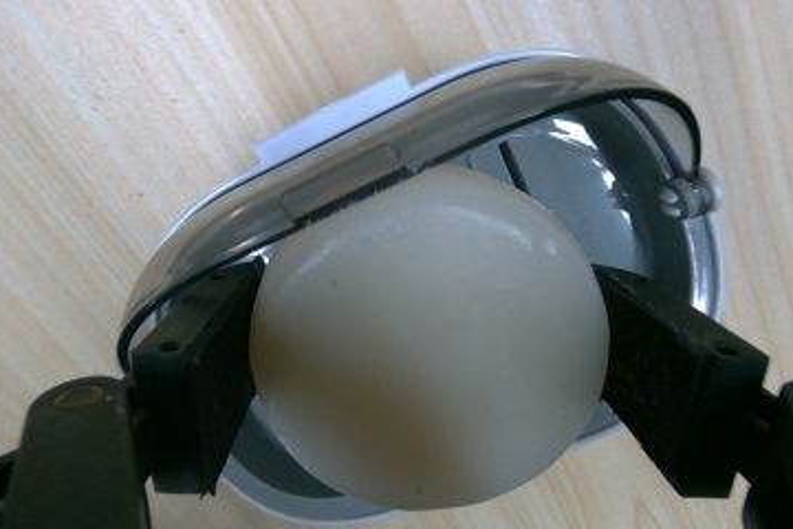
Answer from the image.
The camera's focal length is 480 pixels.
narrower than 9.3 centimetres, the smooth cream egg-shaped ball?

yep

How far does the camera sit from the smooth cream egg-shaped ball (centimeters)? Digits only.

7.8

